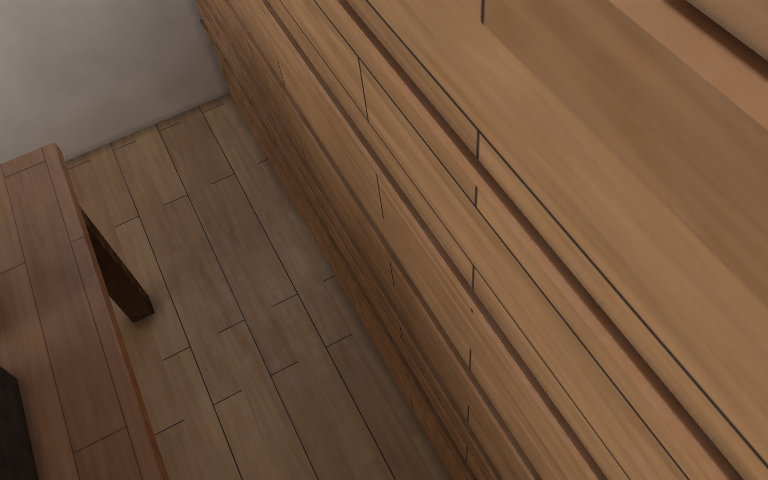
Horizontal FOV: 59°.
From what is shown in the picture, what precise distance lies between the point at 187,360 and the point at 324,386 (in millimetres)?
527

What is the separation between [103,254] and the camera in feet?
7.394

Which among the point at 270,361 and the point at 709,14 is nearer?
the point at 709,14

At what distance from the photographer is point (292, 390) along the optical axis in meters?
2.382

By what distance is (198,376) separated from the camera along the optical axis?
8.022 feet

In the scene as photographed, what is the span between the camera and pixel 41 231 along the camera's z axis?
1821 mm

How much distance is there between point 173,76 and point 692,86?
9.650 ft

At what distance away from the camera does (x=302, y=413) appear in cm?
233.2

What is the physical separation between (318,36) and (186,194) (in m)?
1.892

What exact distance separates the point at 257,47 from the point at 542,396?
4.289 feet

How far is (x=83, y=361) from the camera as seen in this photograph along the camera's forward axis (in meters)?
1.589

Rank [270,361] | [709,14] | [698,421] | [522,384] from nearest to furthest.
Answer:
1. [709,14]
2. [698,421]
3. [522,384]
4. [270,361]

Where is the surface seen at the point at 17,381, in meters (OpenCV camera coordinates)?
(-0.850, 0.328, 1.573)

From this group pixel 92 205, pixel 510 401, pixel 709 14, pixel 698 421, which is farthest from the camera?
pixel 92 205

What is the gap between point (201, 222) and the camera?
2839 millimetres

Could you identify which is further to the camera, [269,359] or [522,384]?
[269,359]

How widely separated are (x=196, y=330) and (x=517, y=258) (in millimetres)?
1978

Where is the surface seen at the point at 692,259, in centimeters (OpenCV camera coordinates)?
(22.3, 1.4, 48.9)

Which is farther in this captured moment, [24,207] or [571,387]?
[24,207]

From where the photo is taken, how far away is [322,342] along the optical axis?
247.6 centimetres

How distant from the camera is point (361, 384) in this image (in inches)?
93.37

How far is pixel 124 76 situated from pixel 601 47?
111.28 inches

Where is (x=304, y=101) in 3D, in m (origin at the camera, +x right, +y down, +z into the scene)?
(-0.187, -0.326, 1.596)
